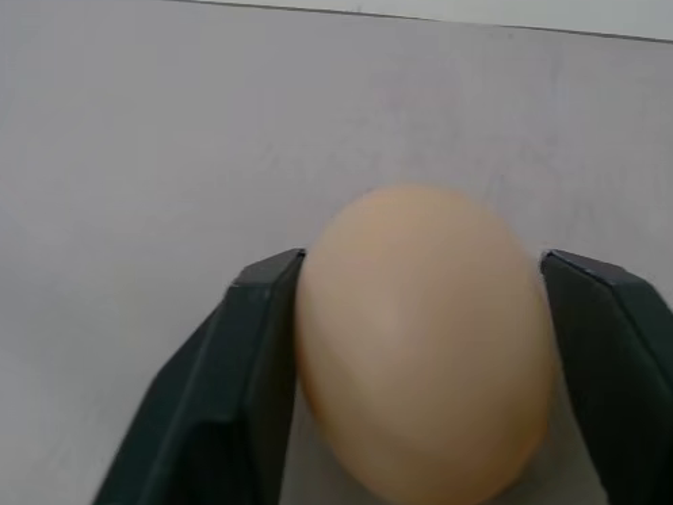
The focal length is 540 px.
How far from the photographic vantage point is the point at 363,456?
0.075 meters

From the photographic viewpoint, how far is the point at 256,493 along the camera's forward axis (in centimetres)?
6.5

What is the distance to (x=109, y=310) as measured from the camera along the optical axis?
0.349ft

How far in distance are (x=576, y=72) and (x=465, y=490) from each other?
0.107 m

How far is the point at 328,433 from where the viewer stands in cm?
8.0

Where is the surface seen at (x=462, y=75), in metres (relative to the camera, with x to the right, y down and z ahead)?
(0.032, -0.045, 0.133)

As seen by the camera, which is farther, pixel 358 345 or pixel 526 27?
pixel 526 27

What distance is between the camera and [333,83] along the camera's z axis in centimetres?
13.4

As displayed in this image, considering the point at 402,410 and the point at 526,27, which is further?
the point at 526,27

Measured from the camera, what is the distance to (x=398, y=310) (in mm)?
74

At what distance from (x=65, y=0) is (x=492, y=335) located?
0.151 metres

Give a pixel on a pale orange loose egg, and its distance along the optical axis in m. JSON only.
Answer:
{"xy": [421, 341], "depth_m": 0.072}

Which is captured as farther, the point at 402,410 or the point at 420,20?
the point at 420,20

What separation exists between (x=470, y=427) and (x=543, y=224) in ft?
0.186

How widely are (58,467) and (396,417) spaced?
6.0 cm

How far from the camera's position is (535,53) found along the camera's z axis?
134 mm

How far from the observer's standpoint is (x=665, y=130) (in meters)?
0.120

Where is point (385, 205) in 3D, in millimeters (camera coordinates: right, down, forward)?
(8, -8, 89)
